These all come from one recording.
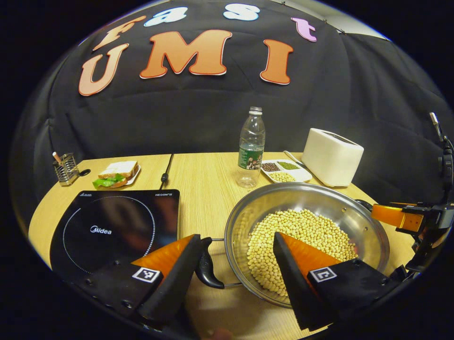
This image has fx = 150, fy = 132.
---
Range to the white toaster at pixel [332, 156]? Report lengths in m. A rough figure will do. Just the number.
0.38
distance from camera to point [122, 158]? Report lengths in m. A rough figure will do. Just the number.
0.58
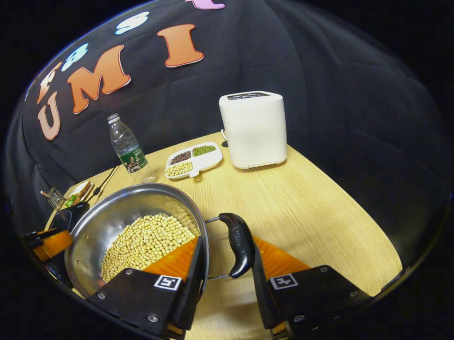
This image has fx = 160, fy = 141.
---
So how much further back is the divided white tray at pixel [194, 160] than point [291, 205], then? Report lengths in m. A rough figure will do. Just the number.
0.16
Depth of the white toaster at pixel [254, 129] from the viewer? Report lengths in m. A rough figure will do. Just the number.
0.26
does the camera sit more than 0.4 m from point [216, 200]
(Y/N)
N.
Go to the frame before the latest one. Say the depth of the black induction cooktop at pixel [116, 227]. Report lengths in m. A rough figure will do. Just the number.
0.19
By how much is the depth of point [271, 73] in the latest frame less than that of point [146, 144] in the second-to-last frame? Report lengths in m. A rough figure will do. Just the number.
0.10
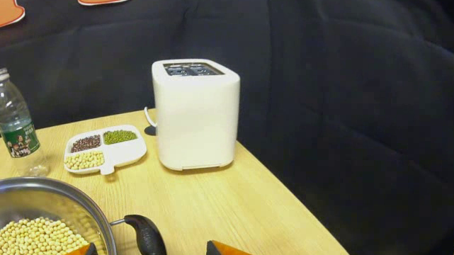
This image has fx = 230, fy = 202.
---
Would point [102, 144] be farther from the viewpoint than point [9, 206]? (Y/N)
Y.
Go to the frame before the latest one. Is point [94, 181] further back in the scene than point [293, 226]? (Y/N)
Y.
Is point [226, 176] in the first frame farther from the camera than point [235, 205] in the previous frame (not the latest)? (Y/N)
Y.
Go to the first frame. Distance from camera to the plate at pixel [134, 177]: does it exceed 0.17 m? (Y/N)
Y.
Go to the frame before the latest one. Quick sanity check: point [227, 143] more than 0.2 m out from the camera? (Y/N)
Y.
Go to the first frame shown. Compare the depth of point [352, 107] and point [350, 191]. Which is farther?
point [352, 107]
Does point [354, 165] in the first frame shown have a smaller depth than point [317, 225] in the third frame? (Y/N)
N.
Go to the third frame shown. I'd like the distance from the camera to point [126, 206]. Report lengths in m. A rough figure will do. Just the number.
0.26
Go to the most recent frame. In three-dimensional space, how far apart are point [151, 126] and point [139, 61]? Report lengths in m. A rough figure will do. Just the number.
0.26
